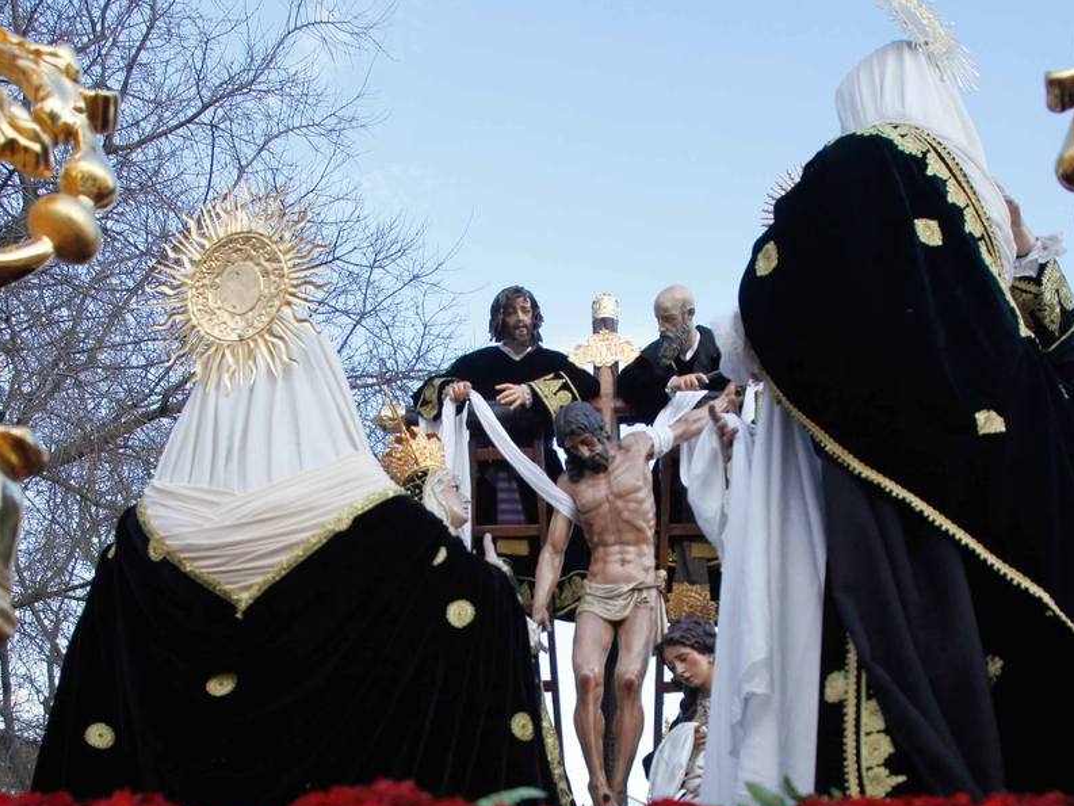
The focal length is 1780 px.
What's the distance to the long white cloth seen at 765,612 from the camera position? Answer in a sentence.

The long white cloth seen at 765,612 has a depth from the camera of 178.6 in.

